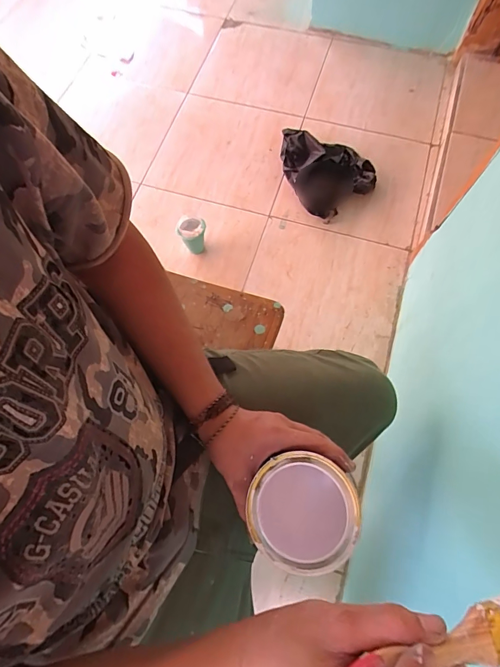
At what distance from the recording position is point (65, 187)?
0.767 feet

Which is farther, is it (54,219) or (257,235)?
(257,235)

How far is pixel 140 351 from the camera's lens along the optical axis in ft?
1.201

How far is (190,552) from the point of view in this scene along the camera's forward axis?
0.373 m

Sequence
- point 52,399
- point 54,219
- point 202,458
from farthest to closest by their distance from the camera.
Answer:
point 202,458 > point 54,219 > point 52,399

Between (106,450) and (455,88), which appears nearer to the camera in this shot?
(106,450)

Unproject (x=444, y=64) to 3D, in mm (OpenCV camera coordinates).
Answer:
(777, -1071, 1517)

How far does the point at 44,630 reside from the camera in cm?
25.1

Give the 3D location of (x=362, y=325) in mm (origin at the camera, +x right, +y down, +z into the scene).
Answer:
(291, -20, 984)

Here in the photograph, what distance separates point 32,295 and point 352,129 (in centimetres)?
135.0

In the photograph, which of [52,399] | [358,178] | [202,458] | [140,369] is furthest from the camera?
[358,178]

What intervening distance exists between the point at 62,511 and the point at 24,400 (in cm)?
8.0

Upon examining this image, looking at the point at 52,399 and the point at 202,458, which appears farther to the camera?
the point at 202,458

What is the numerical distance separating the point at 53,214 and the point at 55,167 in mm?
32

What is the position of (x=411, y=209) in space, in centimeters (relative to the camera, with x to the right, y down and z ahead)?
(48.1, -36.8, 113.1)

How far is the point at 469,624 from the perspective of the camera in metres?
0.231

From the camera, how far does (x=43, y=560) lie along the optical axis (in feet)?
0.723

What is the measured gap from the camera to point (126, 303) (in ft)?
1.156

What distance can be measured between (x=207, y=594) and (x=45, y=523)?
239mm

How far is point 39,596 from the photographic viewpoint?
24.1cm

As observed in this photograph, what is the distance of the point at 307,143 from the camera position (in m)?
1.089

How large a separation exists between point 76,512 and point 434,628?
22.2cm

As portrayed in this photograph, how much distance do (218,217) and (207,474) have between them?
882 mm
